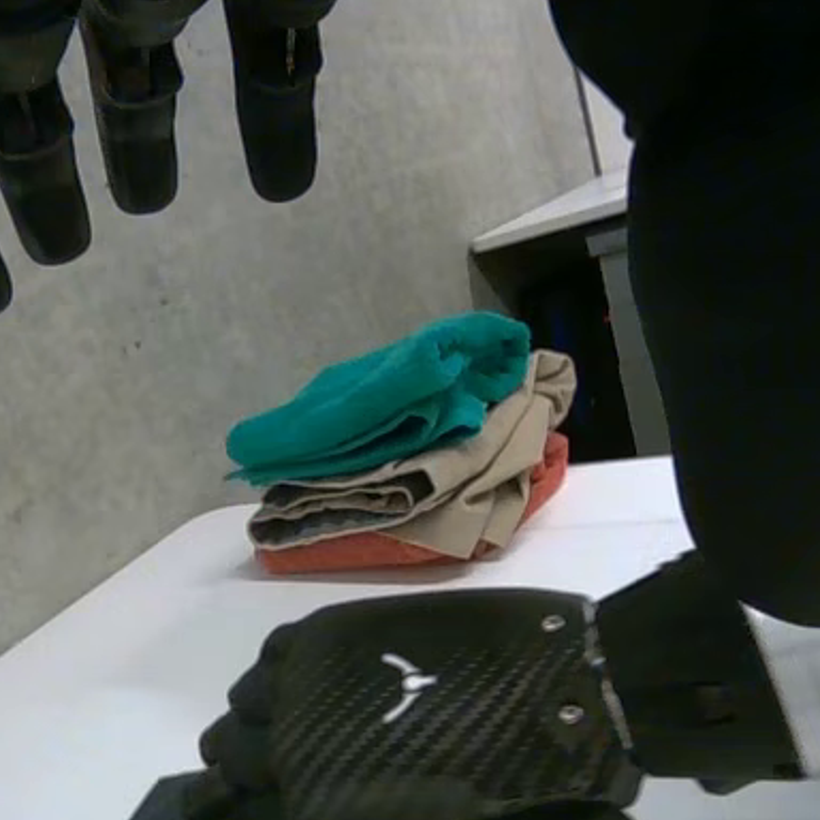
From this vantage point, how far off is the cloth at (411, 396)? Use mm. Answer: approx. 569 millimeters
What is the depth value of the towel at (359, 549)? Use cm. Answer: approx. 64.5 centimeters
